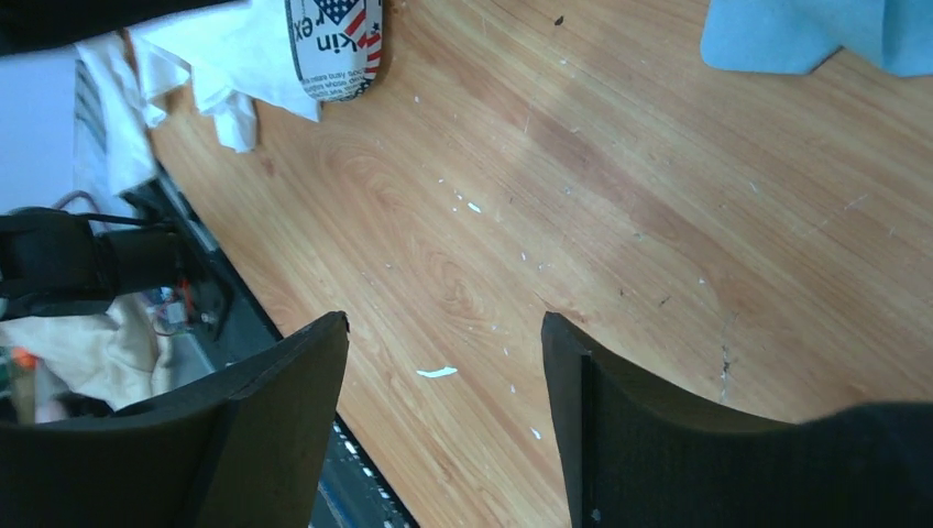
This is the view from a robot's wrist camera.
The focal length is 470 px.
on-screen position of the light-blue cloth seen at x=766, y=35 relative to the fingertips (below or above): above
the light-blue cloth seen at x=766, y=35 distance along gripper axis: 0.082 m
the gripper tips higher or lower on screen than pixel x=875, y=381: higher
